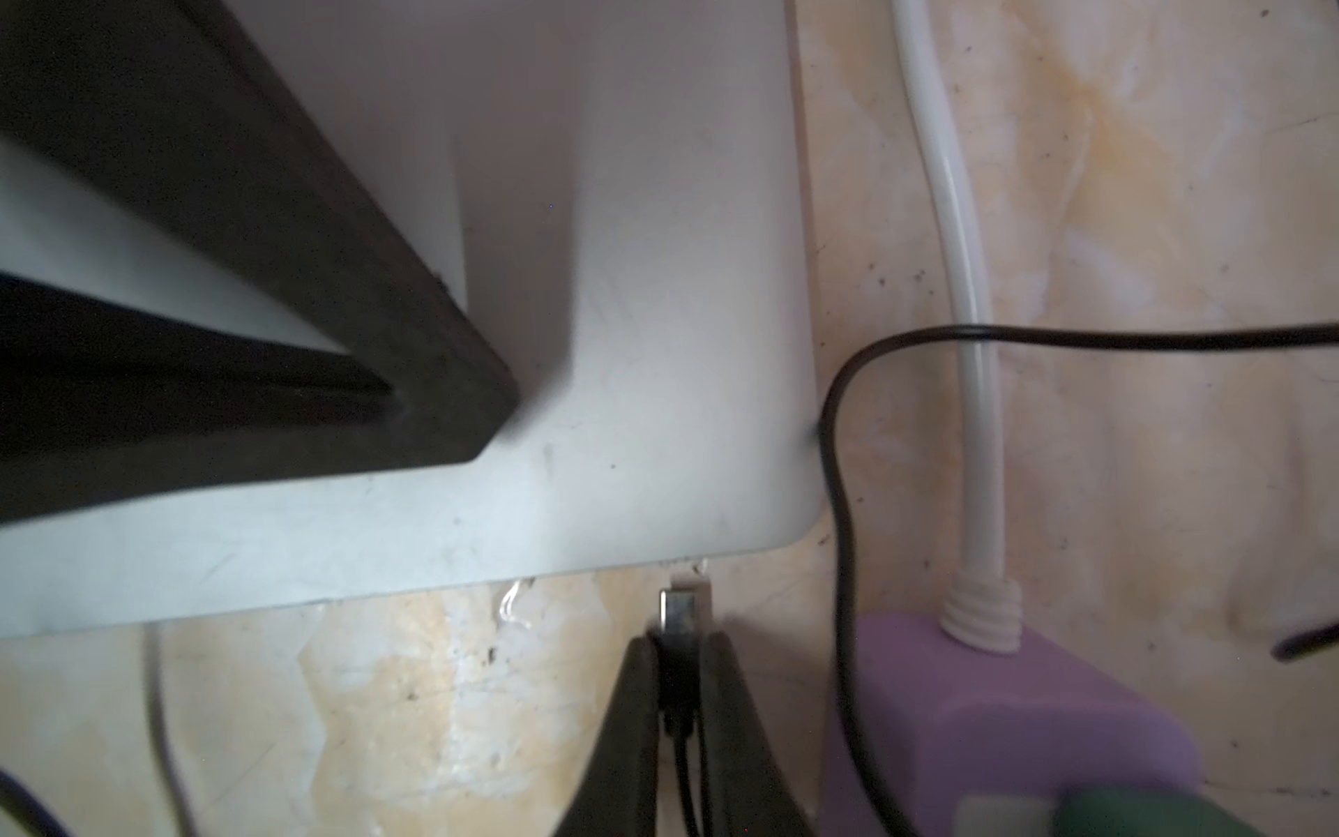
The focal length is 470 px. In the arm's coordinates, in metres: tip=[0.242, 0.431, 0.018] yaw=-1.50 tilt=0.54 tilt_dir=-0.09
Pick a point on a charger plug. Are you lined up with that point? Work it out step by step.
Charger plug: pixel (679, 615)
Where the gripper would land: (676, 679)
Error right in the picture: about 0.000 m
Error up in the picture: about 0.012 m
Picture right, in the arm's axes = (cos(yaw), sin(yaw)) = (cos(-1.50), sin(-1.50)) = (0.071, -0.997)
Picture up, in the arm's axes = (-sin(yaw), cos(yaw)) = (0.997, 0.071)
Move = error right * picture right + error up * picture up = 0.000 * (0.071, -0.997) + 0.012 * (0.997, 0.071) = (0.012, 0.001) m
New position = tip + move = (0.242, 0.431) + (0.012, 0.001) = (0.254, 0.432) m
Distance to move = sqrt(0.012^2 + 0.001^2) = 0.012 m
Lined up (within 0.02 m)? 0.012 < 0.02, so yes
